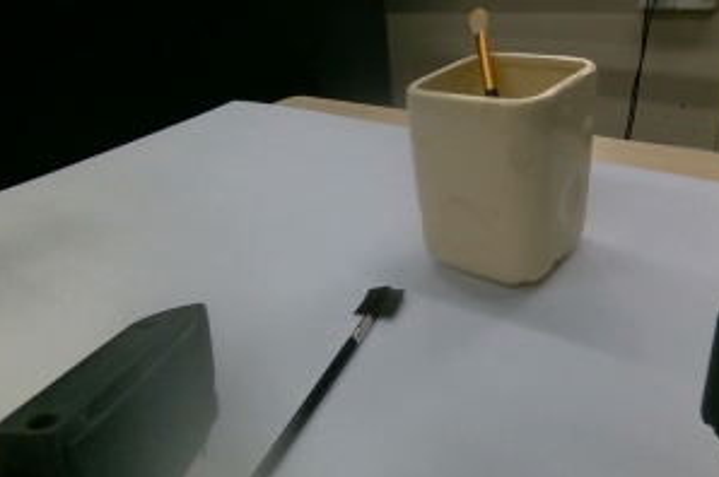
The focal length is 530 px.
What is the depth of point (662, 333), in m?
0.262
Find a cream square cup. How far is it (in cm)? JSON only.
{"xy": [503, 148], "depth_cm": 25.0}
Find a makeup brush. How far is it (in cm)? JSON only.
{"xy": [481, 49], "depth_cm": 30.1}
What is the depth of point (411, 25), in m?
1.671
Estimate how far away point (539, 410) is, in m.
0.233
